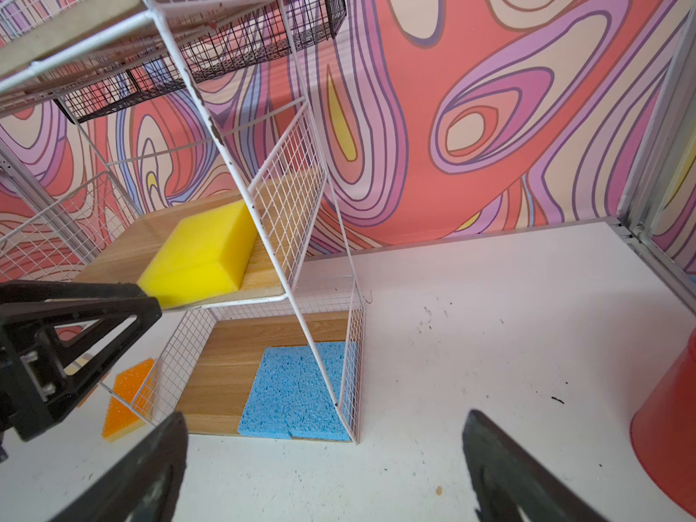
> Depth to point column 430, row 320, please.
0.467 meters.
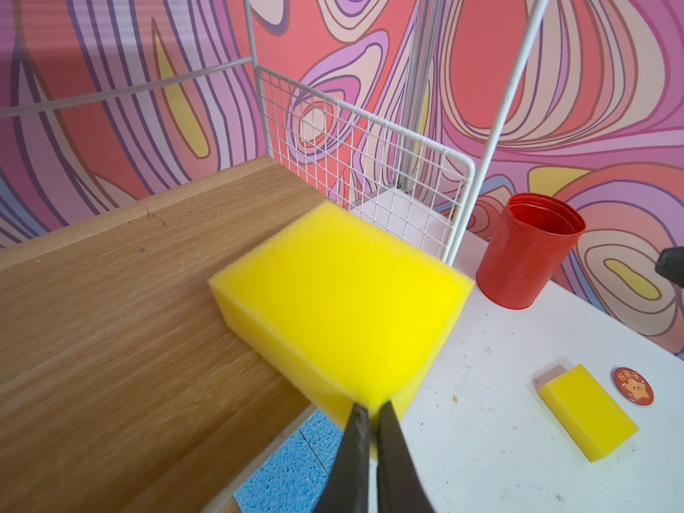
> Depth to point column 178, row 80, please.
0.322 meters.
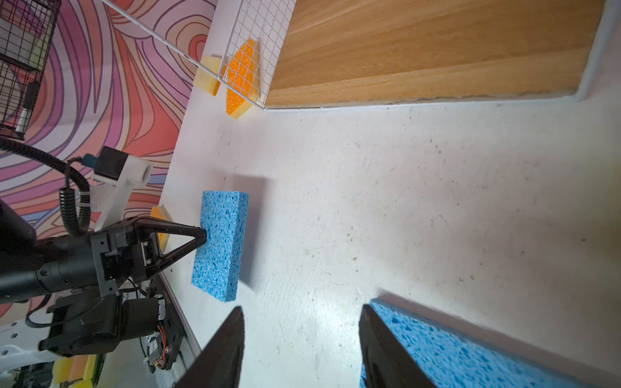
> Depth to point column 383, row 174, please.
0.190 meters.
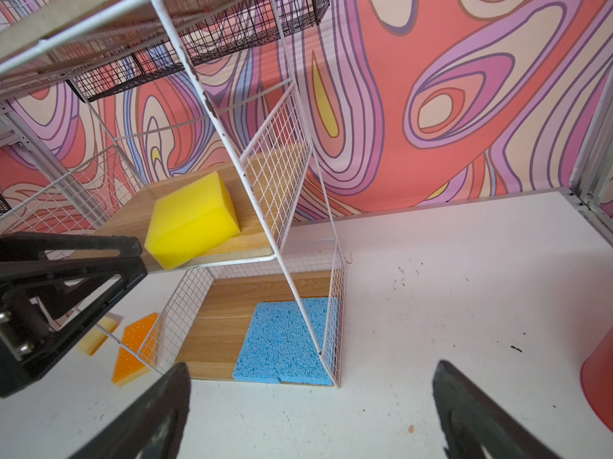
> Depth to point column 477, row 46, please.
0.411 meters.
